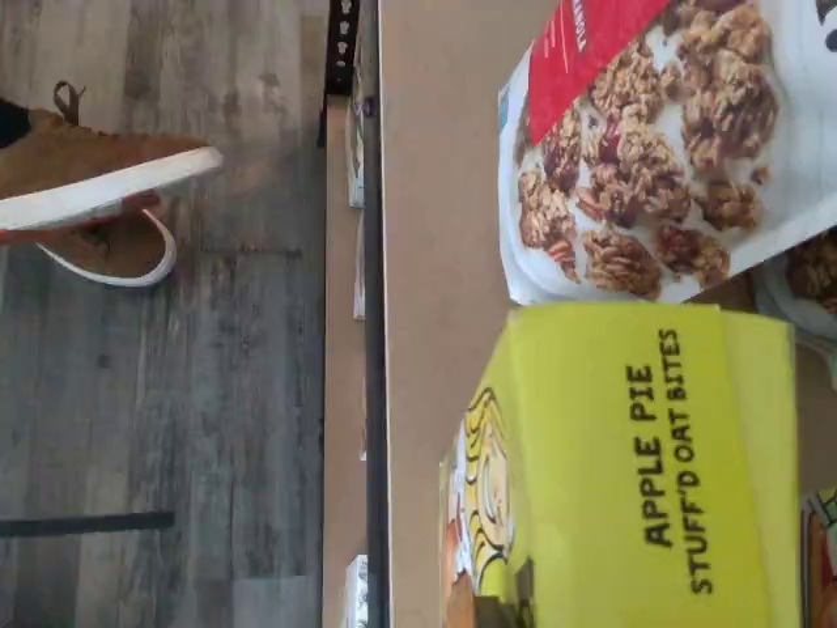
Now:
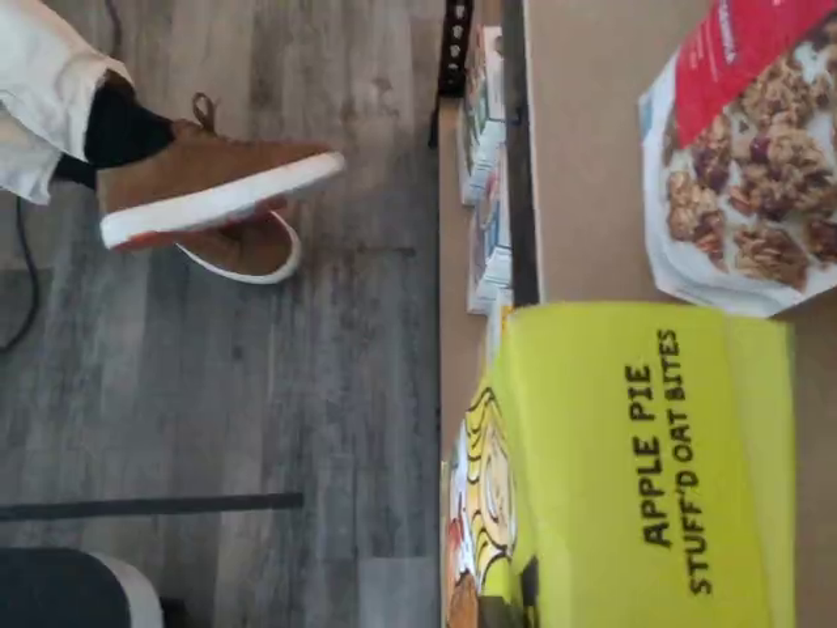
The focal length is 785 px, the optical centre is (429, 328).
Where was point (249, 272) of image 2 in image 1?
[117, 274]
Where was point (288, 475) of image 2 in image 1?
[157, 492]
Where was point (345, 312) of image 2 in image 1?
[225, 317]
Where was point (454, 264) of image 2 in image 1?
[341, 269]
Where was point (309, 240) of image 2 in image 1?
[185, 240]
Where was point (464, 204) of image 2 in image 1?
[352, 206]
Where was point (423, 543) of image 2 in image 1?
[304, 561]
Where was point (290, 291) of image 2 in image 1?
[164, 294]
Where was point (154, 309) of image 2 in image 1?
[11, 313]
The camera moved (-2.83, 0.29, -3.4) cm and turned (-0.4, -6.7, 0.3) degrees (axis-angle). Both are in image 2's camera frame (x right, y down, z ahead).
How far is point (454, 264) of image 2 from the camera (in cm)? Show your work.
Match in image 1: (341, 269)
Lens distortion: small
With the camera's turn undone = (341, 269) rotated by (0.4, 6.7, -0.3) degrees = (433, 264)
Shift in x = 433 - 454 = -21 px
Pixels from centre = 433 - 429 = 4 px
Depth = (focal length · move right - pixels from centre · move ahead) / shift = (785 · (-2.83) - 4 · (-3.4)) / (-21) = (-2221.55 - (-13.6)) / (-21) = -2207.95 / (-21) = 105.1 cm
